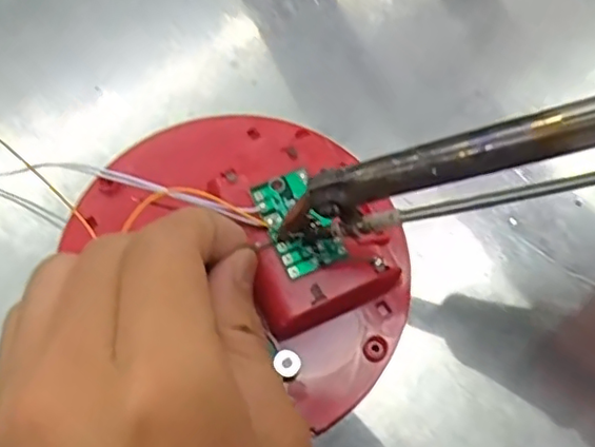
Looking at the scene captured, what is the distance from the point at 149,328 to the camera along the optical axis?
13.7 cm

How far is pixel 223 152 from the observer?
0.787 ft

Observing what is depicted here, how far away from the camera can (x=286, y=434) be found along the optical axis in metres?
0.164

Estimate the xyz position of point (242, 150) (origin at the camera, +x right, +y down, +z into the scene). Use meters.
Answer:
(-0.021, -0.028, 0.241)

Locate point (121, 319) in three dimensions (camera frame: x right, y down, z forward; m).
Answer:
(-0.040, 0.022, 0.143)

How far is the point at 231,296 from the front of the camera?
183mm

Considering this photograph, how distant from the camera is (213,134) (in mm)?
243

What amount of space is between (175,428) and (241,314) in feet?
0.190

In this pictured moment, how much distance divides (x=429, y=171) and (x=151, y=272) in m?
0.076

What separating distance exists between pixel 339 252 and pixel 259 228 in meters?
0.028

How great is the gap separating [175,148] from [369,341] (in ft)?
0.334

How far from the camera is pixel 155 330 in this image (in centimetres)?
13.7

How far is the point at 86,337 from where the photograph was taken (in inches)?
5.67

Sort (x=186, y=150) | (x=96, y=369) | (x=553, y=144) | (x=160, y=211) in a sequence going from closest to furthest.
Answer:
1. (x=96, y=369)
2. (x=553, y=144)
3. (x=160, y=211)
4. (x=186, y=150)

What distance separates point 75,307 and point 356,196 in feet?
0.264

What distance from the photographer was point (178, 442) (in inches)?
4.97

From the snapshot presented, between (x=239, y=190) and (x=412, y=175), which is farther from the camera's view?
(x=239, y=190)

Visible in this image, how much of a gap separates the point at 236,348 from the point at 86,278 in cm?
4.4

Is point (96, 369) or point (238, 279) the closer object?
point (96, 369)

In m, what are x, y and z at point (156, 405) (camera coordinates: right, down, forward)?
(-0.028, 0.036, 0.125)

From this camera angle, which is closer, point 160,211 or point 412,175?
point 412,175

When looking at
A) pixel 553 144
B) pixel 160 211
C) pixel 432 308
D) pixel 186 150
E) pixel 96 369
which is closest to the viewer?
pixel 96 369

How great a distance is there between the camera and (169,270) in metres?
0.150
